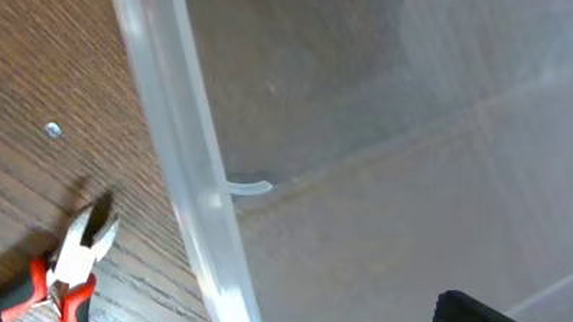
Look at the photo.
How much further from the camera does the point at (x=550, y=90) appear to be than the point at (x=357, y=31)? 2.9 inches
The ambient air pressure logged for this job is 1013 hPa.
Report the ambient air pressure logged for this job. The ambient air pressure logged for this job is 1013 hPa.
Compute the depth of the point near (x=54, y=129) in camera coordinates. 5.7 inches
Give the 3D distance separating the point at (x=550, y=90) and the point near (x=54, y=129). 9.6 inches
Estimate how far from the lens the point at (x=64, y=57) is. 5.5 inches
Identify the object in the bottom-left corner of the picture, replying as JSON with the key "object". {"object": "cutting pliers"}
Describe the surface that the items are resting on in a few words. Brown wood-grain surface
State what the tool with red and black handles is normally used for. It is normally used for cutting things such as wire or small plastic parts.
